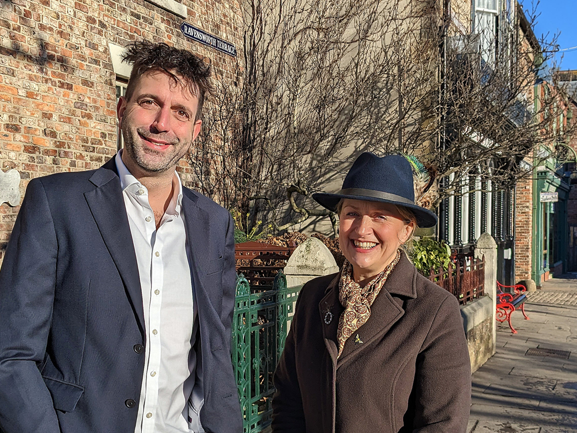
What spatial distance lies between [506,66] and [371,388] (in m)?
9.62

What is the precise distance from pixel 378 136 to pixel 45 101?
5.59 metres

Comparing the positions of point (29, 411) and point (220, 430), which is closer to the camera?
point (29, 411)

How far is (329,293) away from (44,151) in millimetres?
4895

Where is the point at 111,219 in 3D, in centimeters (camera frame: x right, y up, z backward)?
(-55, -1, -210)

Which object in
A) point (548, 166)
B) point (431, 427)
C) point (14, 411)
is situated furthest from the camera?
point (548, 166)

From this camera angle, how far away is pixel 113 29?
24.9 feet

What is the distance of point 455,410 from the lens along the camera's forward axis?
2182 mm

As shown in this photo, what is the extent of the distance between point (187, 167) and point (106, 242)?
25.0ft

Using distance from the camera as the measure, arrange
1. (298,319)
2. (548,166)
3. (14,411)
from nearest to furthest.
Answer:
(14,411), (298,319), (548,166)

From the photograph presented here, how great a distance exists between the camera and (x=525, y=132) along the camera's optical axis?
10.7 metres

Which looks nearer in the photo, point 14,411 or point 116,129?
point 14,411

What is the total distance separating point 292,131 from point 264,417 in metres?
6.50

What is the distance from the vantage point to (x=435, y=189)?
10.4m

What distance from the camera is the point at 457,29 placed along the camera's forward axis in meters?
11.0

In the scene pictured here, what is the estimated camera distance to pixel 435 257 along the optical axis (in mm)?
8364

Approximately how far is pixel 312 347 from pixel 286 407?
0.26 meters

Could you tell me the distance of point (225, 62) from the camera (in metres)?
10.1

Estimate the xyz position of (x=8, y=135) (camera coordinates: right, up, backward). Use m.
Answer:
(-2.60, 0.75, -6.20)

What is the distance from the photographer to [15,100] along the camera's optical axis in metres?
6.28

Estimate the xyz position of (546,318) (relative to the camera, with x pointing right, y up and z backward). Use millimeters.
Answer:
(4988, -1979, -13070)

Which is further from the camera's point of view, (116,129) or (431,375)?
(116,129)

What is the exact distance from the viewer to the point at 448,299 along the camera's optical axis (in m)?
2.35
